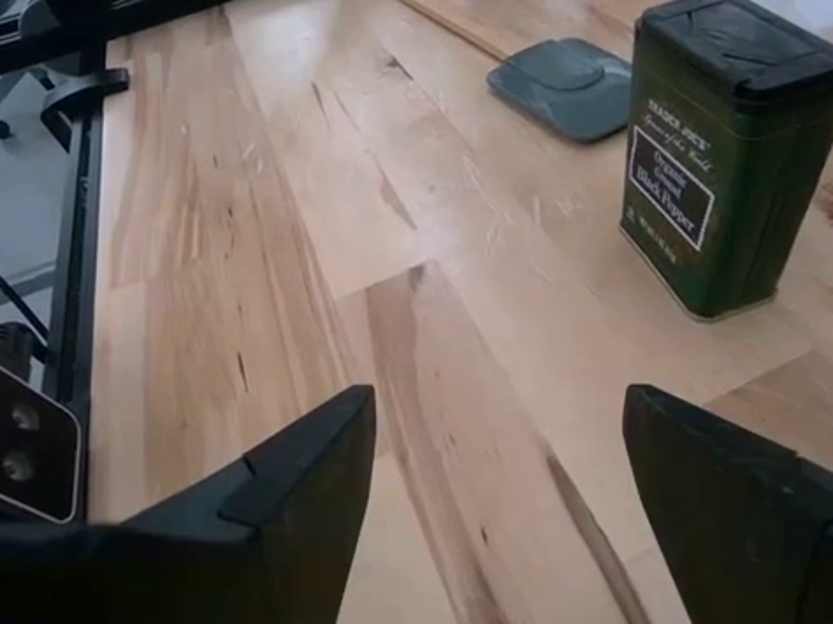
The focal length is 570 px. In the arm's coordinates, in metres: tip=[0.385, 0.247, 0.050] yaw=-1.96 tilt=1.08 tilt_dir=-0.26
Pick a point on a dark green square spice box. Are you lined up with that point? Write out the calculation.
Dark green square spice box: pixel (744, 81)
Going straight down, the gripper lands at: (542, 525)
Offset right in the picture ≈ 0.062 m
Offset up in the picture ≈ 0.072 m
Picture right, in the arm's axes = (cos(yaw), sin(yaw)) = (cos(-1.96), sin(-1.96)) = (-0.379, -0.925)
Picture up, in the arm's axes = (-sin(yaw), cos(yaw)) = (0.925, -0.379)
Move = offset right × picture right + offset up × picture up = 0.062 × (-0.379, -0.925) + 0.072 × (0.925, -0.379) = (0.043, -0.085) m
New position = tip + move = (0.385, 0.247) + (0.043, -0.085) = (0.428, 0.162) m
Length of the move = √(0.043² + (-0.085)²) = 0.095 m
Lined up (within 0.02 m)? 0.095 ≥ 0.02, so no
